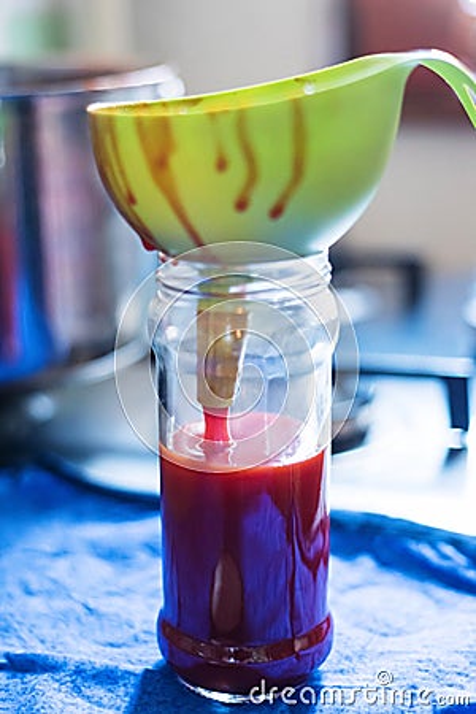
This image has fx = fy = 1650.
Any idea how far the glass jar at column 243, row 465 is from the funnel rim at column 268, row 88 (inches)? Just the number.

5.3

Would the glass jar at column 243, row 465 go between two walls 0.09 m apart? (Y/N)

Y

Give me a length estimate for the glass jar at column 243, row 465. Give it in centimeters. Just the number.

16.5

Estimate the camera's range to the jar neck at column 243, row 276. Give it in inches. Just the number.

22.9

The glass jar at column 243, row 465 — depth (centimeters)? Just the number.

59.1

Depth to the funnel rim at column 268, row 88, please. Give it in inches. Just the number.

21.8

